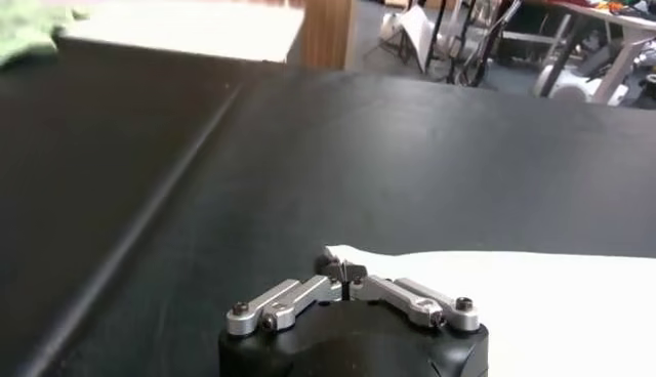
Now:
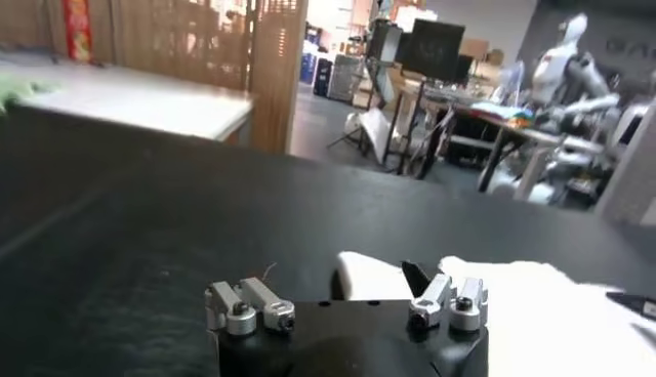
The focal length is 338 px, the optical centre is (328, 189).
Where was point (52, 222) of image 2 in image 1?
[163, 187]
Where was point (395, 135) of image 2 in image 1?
[439, 37]
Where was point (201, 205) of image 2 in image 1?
[313, 150]
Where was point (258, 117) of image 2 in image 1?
[309, 31]
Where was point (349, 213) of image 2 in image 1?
[480, 147]
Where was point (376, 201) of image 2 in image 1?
[503, 127]
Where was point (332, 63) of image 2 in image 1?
out of view
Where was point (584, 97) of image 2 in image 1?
out of view
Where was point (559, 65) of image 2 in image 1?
out of view
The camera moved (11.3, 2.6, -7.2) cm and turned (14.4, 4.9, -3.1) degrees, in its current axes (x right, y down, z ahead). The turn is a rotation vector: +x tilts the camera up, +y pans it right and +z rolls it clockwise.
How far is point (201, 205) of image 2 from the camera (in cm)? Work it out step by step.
Match in image 1: (313, 150)
Lens distortion: small
Without the rotation = (313, 150) rotated by (-14.4, -4.9, 3.1) degrees = (283, 234)
Shift in x = 283 - 201 = 82 px
Pixels from centre = 283 - 328 = -45 px
Depth = (focal length × move right - pixels from centre × move ahead) / shift = (338 × 11.3 - (-45) × (-7.2)) / 82 = (3819.4 - 324) / 82 = 3495.4 / 82 = 42.6 cm
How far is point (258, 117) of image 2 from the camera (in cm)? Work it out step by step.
Match in image 1: (309, 31)
Lens distortion: small
Without the rotation = (309, 31) rotated by (-14.4, -4.9, 3.1) degrees = (288, 123)
Shift in x = 288 - 258 = 30 px
Pixels from centre = 288 - 328 = -40 px
Depth = (focal length × move right - pixels from centre × move ahead) / shift = (338 × 11.3 - (-40) × (-7.2)) / 30 = (3819.4 - 288) / 30 = 3531.4 / 30 = 117.7 cm
